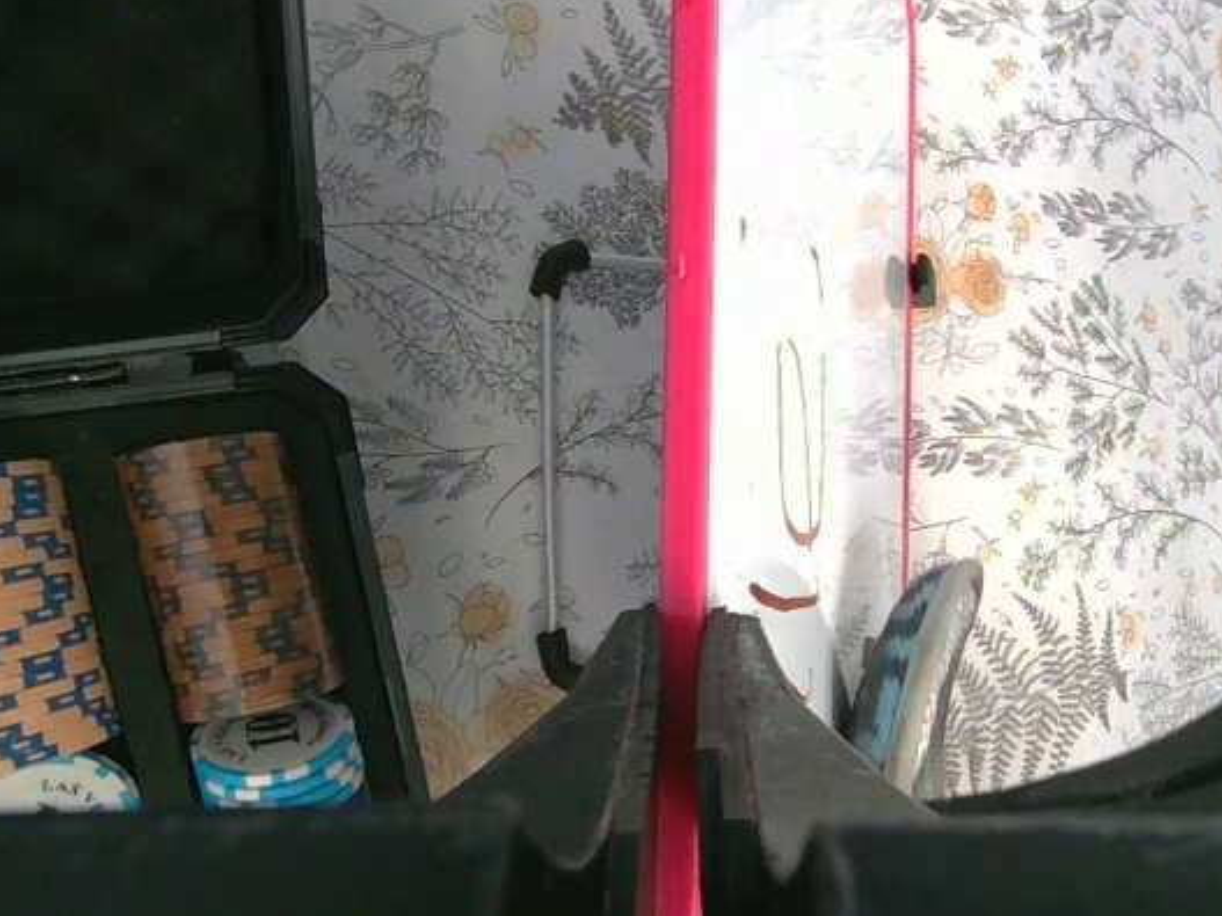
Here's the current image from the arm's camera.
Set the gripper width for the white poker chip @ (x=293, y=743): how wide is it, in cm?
1.8

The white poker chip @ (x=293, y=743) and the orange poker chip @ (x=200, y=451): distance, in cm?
7.5

